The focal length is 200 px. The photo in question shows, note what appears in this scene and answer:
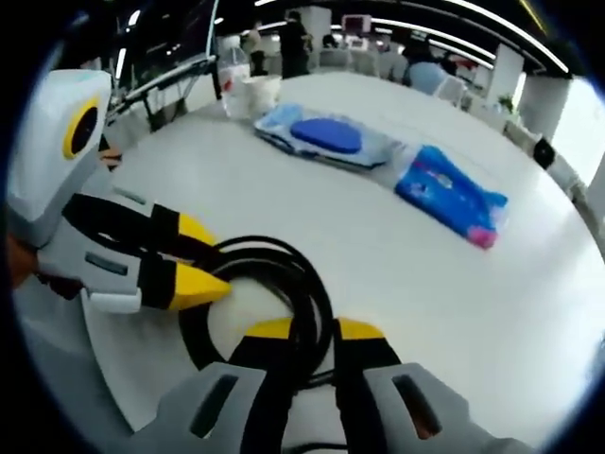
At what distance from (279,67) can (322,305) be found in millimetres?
4056

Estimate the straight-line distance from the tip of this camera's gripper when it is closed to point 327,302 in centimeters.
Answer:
1.1

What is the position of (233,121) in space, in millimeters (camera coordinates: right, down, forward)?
(-154, -213, 329)

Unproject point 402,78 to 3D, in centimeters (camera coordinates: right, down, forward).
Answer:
(92.1, -155.2, 144.7)

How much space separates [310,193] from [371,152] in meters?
0.104

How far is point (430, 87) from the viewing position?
1258 millimetres

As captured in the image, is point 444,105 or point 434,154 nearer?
point 434,154

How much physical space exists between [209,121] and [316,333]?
0.437 meters

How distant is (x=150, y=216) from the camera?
0.322 ft

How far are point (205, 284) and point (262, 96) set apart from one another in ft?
0.966

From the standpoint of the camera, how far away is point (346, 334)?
8.3 centimetres

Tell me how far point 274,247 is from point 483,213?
0.745 ft

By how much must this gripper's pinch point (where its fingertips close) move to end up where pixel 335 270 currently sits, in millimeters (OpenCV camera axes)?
(6, -26, 20)

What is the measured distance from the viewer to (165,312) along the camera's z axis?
0.119m

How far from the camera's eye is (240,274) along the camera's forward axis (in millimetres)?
144

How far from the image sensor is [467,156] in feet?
0.921

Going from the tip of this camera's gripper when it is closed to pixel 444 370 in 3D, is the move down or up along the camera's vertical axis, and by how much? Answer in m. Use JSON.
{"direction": "down", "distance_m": 0.046}

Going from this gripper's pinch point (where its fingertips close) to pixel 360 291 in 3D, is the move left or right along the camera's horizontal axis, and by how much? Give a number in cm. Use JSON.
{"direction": "right", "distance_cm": 2.4}

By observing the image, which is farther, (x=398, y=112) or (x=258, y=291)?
(x=398, y=112)

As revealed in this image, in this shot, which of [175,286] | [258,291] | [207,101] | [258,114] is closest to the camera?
[175,286]

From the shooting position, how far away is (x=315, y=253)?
156 millimetres

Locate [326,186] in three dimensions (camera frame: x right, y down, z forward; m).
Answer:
(0.015, -0.045, 0.205)

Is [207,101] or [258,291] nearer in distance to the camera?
[258,291]

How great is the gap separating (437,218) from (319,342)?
0.165 metres

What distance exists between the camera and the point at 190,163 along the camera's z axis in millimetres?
242

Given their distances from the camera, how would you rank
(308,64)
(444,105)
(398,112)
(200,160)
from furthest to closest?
(308,64), (444,105), (398,112), (200,160)

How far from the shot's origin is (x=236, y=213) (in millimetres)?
182
